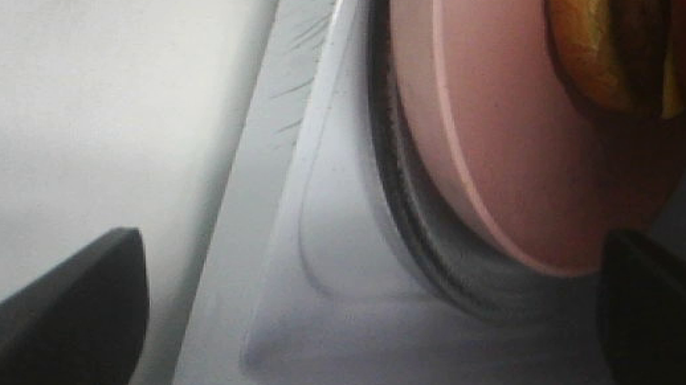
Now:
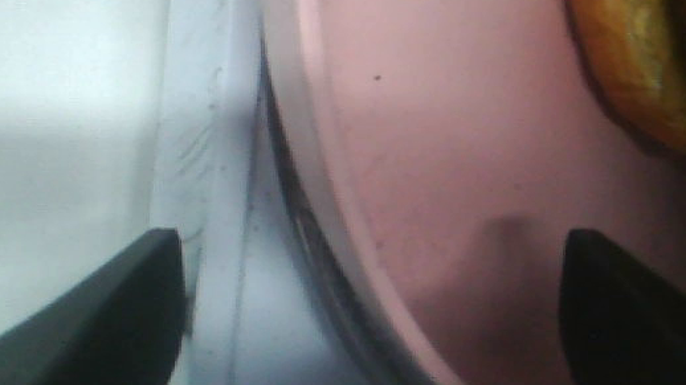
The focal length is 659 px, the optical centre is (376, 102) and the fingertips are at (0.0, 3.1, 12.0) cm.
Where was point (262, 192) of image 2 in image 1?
[345, 69]
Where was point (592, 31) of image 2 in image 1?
[561, 8]
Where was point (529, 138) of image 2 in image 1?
[508, 73]
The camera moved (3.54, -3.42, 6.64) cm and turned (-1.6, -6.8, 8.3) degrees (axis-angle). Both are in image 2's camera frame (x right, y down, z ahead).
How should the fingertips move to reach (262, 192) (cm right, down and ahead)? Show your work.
Match in image 1: (345, 69)
Lens distortion: small
Corrected for the turn = (345, 69) rotated by (1.6, 6.8, -8.3) degrees = (417, 50)
Disparity in x = 417 - 262 = 155 px
Pixels from centre = 417 - 376 = 41 px
Depth = (focal length · move right - pixels from centre · move ahead) / disparity = (659 · 3.54 - 41 · 6.64) / 155 = (2332.86 - 272.24) / 155 = 2060.62 / 155 = 13.3 cm
Right of the camera = (x - centre x) · depth / focal length = (262 - 376) · 13.3 / 659 = -2.3 cm
Down from the camera = (y - centre y) · depth / focal length = (192 - 102) · 13.3 / 659 = 1.8 cm
Offset = (right, down, depth) - fingertips = (-2.3, 1.8, 13.3) - (0.0, 3.1, 12.0) = (-2.3, -1.3, 1.3) cm
Between the fingers? no
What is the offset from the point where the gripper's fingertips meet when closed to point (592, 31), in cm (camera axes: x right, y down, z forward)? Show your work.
Match in image 1: (561, 8)
Lens distortion: small
Corrected for the turn = (561, 8) rotated by (1.6, 6.8, -8.3) degrees = (632, -48)
Disparity in y = -48 - 31 = -79 px
Pixels from centre = -48 - 102 = -150 px
Depth = (focal length · move down - pixels from centre · move ahead) / disparity = (659 · (-3.42) - (-150) · 6.64) / (-79) = (-2253.78 - (-996)) / (-79) = -1257.78 / (-79) = 15.9 cm
Right of the camera = (x - centre x) · depth / focal length = (592 - 376) · 15.9 / 659 = 5.2 cm
Down from the camera = (y - centre y) · depth / focal length = (31 - 102) · 15.9 / 659 = -1.7 cm
Offset = (right, down, depth) - fingertips = (5.2, -1.7, 15.9) - (0.0, 3.1, 12.0) = (5.2, -4.8, 3.9) cm
Between the fingers? no
